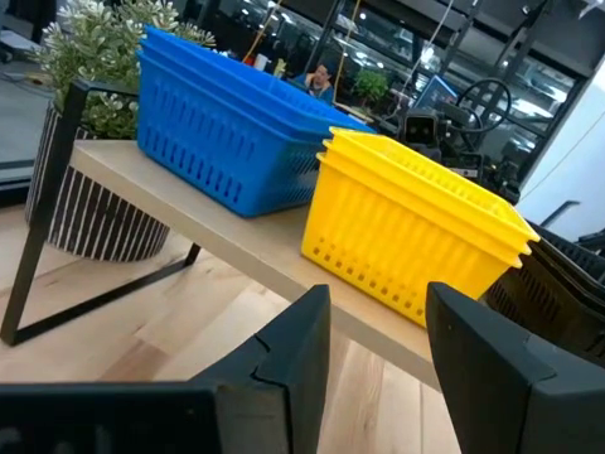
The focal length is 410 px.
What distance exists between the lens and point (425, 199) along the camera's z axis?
18.7 centimetres

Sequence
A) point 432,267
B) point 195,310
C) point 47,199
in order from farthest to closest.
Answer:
point 195,310 > point 47,199 > point 432,267

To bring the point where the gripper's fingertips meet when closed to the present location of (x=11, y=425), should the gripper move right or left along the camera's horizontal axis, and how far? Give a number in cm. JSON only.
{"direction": "left", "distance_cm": 4.6}

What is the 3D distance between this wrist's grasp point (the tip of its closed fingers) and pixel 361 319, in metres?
0.09

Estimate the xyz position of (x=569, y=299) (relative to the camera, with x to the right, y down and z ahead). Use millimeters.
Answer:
(141, 38, 203)

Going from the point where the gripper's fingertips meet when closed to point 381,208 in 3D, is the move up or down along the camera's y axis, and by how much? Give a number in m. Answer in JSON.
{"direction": "up", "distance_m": 0.029}

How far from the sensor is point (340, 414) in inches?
14.24

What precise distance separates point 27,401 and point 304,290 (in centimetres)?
16.8

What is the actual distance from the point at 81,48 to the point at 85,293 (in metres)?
0.20

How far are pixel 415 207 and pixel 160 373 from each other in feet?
0.80

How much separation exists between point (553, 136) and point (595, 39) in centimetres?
106.9

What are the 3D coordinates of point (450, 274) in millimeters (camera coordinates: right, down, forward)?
(72, 23, 193)

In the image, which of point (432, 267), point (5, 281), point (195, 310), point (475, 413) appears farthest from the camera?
point (195, 310)

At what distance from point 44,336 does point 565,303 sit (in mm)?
349

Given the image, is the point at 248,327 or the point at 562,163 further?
the point at 562,163

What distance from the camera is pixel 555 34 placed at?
164.63 inches

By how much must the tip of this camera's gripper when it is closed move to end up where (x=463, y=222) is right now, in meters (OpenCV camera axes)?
(0.054, -0.022, 0.074)

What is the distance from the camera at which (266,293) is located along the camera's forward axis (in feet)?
1.61

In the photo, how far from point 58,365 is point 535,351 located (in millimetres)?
322

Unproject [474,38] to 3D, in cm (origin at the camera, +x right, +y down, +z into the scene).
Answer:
(183.0, -200.6, 418.4)

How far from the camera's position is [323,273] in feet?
0.73

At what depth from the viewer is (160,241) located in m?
0.47

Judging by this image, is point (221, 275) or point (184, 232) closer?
point (184, 232)

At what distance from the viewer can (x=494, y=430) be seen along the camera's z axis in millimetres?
66

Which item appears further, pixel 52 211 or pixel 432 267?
pixel 52 211

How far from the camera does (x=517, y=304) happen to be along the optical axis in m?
0.25

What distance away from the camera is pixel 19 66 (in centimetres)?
368.5
